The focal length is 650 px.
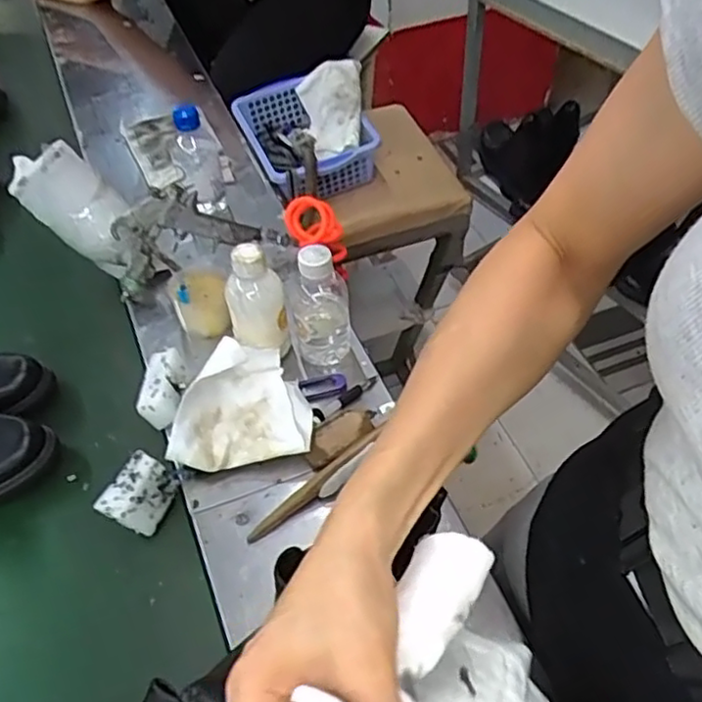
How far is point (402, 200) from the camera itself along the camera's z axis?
100.6cm

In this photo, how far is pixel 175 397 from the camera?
2.162 ft

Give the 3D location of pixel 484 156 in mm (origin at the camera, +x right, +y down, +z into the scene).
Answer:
(323, -456, 1631)

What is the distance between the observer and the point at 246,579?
21.85 inches

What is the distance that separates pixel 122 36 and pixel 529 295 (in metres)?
1.22

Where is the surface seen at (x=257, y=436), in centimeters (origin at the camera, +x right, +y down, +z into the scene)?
(-9.0, 8.6, 63.5)

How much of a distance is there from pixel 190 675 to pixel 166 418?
24.8 centimetres

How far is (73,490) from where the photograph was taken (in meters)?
0.68

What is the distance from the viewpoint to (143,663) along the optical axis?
539 millimetres

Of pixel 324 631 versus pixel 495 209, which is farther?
pixel 495 209

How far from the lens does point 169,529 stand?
62.8cm

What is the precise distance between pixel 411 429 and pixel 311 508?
0.30 meters

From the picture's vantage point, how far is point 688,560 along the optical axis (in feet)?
0.97

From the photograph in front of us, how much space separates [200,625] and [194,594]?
0.03 metres

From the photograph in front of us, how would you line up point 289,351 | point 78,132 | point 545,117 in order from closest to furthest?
point 289,351 < point 78,132 < point 545,117

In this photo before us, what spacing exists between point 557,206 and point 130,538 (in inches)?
19.25

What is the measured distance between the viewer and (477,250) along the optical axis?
1871mm

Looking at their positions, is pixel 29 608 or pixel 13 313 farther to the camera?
pixel 13 313

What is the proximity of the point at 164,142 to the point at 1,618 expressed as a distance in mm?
701

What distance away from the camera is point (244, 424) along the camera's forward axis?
2.119ft

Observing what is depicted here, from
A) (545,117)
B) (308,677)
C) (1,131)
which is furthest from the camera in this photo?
(545,117)

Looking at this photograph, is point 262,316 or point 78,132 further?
point 78,132

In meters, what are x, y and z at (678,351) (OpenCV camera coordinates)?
(0.125, 0.001, 0.244)
